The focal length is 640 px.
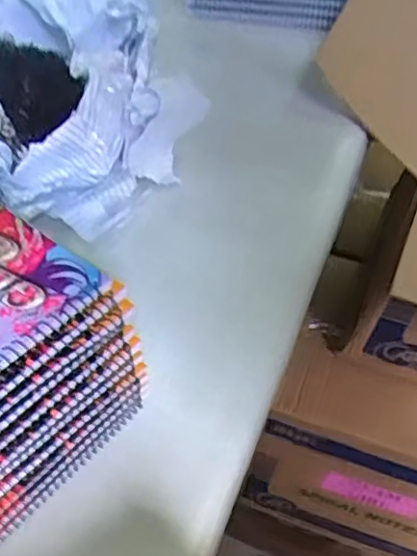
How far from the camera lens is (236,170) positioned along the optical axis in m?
0.669

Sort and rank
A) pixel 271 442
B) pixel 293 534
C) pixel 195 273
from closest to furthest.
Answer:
pixel 195 273
pixel 271 442
pixel 293 534

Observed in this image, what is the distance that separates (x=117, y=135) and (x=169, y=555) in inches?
14.91

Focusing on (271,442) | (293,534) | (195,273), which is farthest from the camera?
(293,534)

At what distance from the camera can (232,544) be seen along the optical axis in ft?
3.981

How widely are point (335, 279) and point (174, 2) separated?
492mm

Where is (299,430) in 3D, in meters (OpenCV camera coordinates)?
(0.129, 0.216, 0.904)

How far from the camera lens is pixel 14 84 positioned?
649 millimetres

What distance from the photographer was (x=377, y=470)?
90.6 cm

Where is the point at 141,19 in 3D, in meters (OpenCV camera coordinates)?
(-0.066, -0.230, 0.645)

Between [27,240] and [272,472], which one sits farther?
[272,472]

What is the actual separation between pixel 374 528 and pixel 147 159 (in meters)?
0.697

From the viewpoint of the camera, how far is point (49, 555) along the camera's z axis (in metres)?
0.366

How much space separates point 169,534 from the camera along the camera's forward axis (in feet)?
1.270

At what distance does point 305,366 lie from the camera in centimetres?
92.3

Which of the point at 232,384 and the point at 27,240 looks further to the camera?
the point at 232,384

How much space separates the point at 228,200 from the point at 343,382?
0.381m

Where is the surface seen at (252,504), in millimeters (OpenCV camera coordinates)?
(80, 390, 1072)

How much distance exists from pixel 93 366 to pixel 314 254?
0.974 ft

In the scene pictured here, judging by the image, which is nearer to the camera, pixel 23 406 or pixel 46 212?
pixel 23 406

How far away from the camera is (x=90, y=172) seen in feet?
1.957

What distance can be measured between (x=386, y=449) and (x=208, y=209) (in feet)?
1.472

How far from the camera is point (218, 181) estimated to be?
2.150 feet
